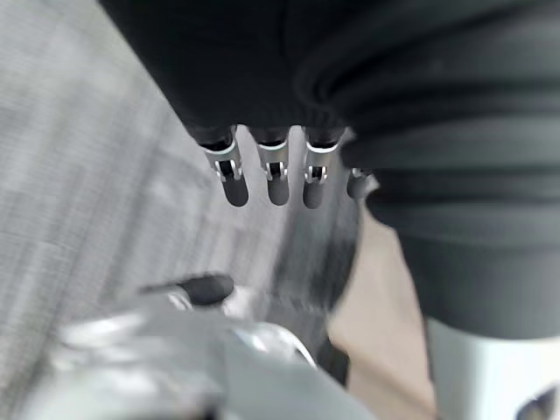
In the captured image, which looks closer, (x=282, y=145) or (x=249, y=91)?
(x=249, y=91)

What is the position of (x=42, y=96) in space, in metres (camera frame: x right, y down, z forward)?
(-0.422, -0.209, 0.453)

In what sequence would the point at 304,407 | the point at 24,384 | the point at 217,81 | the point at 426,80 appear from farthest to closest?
the point at 24,384 > the point at 304,407 > the point at 217,81 > the point at 426,80

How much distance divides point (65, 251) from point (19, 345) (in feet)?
0.524

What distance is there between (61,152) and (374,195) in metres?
0.576

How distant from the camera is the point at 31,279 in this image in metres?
0.427

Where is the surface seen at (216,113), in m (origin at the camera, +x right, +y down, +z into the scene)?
(-0.022, -0.033, 0.083)

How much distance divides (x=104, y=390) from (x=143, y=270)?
1.259 ft

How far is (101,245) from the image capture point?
0.467m

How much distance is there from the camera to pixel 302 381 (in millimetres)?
154

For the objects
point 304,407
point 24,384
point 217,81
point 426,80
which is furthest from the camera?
point 24,384

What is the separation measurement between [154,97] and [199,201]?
22.3 centimetres

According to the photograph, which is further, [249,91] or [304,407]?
[304,407]

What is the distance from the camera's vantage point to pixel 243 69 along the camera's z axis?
6.4 cm

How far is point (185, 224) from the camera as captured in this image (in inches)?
20.73

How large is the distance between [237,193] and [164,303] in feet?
0.361

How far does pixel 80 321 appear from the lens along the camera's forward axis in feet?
0.566

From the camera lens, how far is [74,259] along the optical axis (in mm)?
451

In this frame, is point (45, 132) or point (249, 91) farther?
point (45, 132)

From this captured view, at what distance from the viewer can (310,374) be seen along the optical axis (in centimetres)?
16.1

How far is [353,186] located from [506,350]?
111 millimetres

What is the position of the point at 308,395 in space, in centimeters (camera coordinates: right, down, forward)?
(1.2, 9.7, 14.5)

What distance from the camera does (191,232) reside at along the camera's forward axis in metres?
0.530
